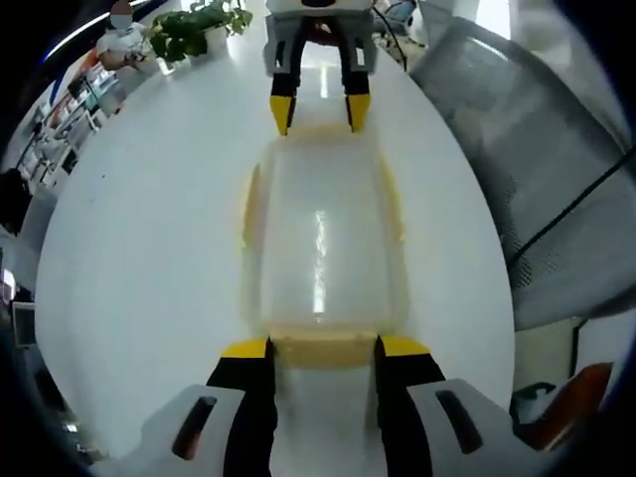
(1) the camera and point column 409, row 134 less than 0.27 metres apart?
Solution: yes
(2) What's the depth to point column 401, row 273 (metres)? Leave out the unit.
Solution: 0.139
(3) Identify the one closer to the camera: point column 350, row 100 or point column 311, row 325.
Solution: point column 311, row 325
